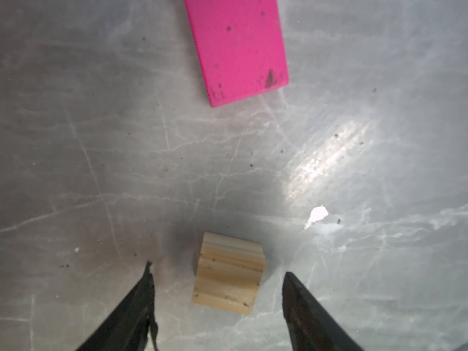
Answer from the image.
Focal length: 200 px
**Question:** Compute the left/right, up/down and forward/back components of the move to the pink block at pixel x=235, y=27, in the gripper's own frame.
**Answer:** 0.5 cm to the right, 9.9 cm up, 1.7 cm forward

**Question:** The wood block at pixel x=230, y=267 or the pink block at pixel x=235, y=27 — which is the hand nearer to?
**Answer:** closer: the wood block

